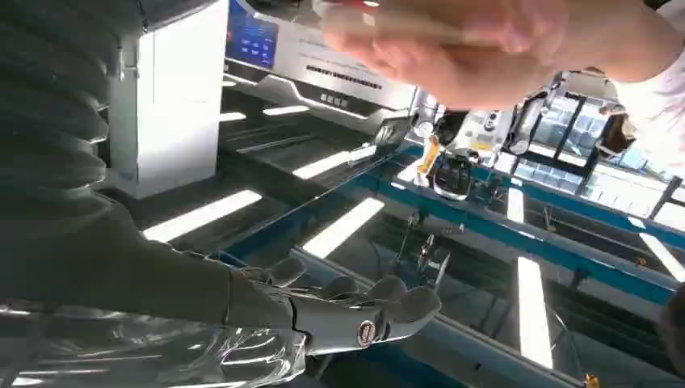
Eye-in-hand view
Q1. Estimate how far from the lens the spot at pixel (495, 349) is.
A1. 216.6 centimetres

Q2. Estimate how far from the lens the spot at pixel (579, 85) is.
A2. 413.3 centimetres

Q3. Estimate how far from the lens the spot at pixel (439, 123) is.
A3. 185.5 centimetres

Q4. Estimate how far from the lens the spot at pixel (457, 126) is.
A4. 180.9 centimetres

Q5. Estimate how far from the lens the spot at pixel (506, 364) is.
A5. 214.2 centimetres

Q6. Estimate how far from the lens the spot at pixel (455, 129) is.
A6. 181.7 centimetres

